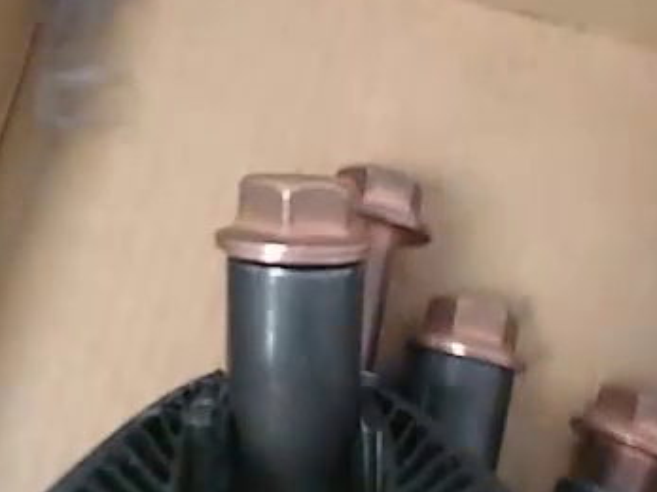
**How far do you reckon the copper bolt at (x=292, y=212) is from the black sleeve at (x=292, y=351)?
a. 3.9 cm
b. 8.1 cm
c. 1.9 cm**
c

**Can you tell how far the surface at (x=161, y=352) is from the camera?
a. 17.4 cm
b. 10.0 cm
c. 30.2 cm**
a

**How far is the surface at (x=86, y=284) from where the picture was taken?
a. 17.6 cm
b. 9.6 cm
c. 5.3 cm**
a

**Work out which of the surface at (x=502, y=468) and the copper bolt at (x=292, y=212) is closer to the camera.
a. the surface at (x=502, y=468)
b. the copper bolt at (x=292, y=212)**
b

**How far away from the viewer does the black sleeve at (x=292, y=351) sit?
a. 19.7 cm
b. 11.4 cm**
b

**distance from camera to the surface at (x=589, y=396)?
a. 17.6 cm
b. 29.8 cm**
a

